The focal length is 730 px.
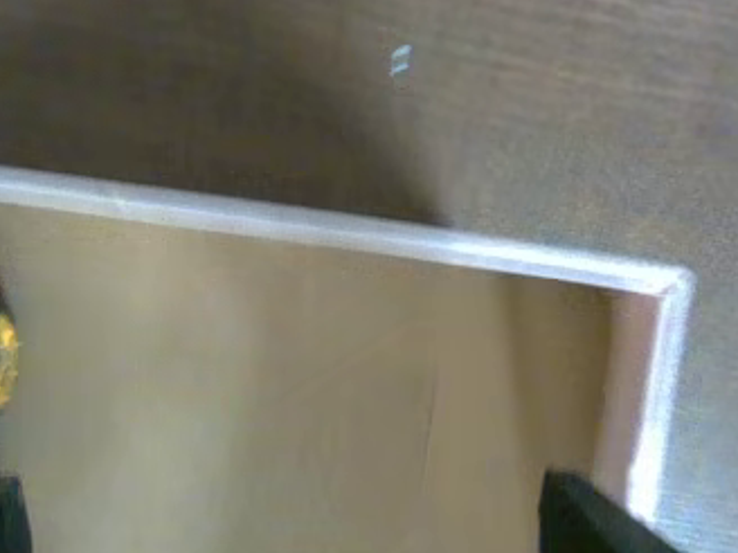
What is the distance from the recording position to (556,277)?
0.216 metres

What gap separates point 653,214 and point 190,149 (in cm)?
13.2

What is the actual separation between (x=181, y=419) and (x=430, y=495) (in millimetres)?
74

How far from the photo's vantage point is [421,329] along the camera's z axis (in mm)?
210

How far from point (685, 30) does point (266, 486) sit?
0.573 feet

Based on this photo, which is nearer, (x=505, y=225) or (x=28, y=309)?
(x=28, y=309)

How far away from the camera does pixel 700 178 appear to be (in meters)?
0.222

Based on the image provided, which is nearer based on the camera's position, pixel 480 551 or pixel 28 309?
pixel 28 309

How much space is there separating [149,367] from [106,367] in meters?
0.012

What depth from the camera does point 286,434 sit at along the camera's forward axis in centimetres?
20.4

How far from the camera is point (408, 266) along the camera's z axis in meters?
0.208

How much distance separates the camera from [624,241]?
8.63 inches

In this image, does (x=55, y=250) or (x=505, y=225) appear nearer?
(x=55, y=250)

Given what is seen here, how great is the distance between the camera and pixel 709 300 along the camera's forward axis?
22.5 cm

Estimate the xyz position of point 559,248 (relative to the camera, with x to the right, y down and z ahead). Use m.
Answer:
(0.053, -0.008, 0.216)

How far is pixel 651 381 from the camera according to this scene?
22.4 centimetres

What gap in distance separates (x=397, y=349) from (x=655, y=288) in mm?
77

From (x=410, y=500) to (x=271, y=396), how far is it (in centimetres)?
5.0

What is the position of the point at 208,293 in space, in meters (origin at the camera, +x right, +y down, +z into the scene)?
(-0.044, 0.005, 0.197)

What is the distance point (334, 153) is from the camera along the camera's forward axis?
7.93 inches

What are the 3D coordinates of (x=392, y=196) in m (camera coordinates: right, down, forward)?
(0.006, -0.022, 0.205)
